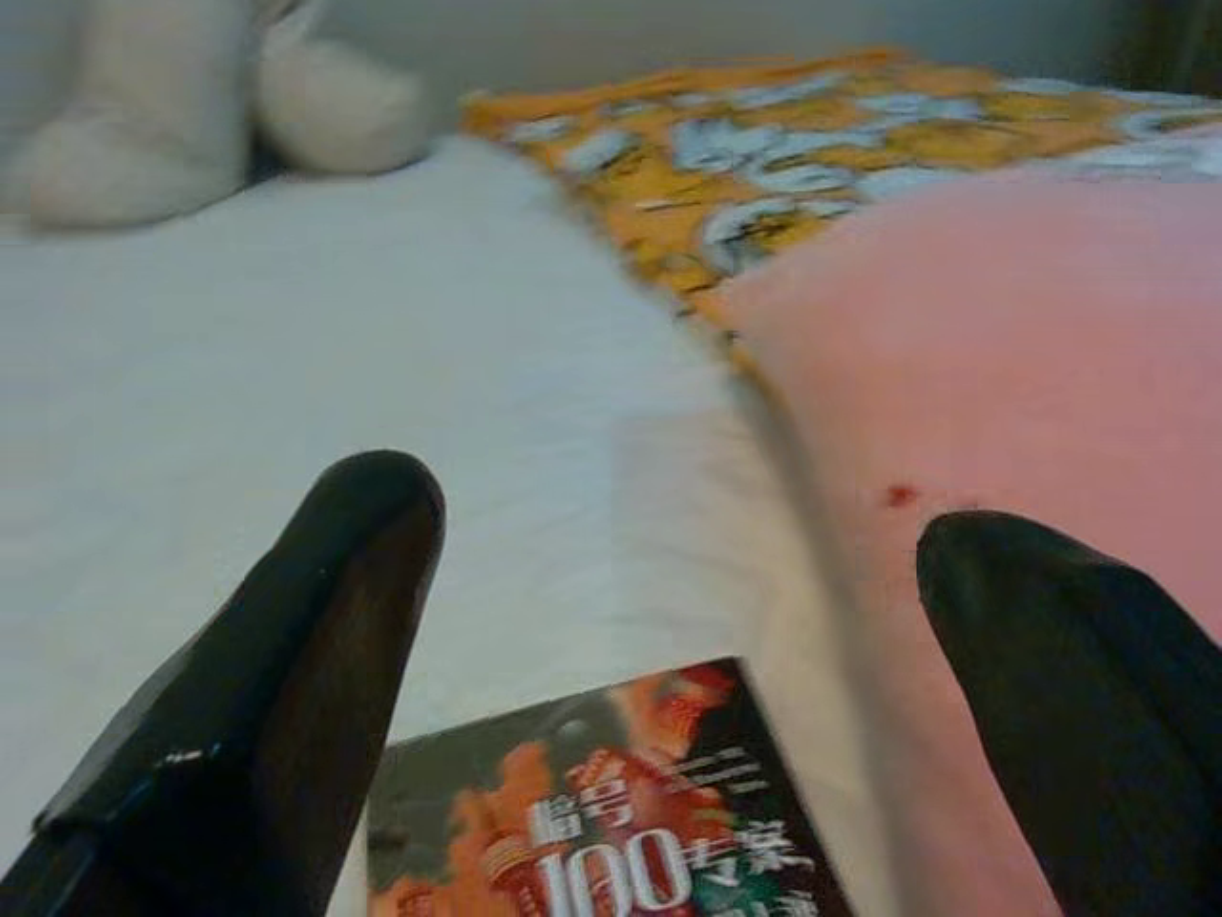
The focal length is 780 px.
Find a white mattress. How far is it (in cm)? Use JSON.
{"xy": [604, 520], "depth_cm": 38.9}
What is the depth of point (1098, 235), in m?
0.265
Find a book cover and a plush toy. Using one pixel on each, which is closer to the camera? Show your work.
Book cover: pixel (634, 797), depth ≈ 25.1 cm
Plush toy: pixel (146, 144), depth ≈ 86.1 cm
Comparison: 25.1 < 86.1
Closer to the camera: book cover
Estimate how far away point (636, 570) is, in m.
0.357
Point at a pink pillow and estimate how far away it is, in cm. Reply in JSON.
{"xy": [999, 342], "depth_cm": 24.0}
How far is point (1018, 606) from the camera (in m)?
0.081
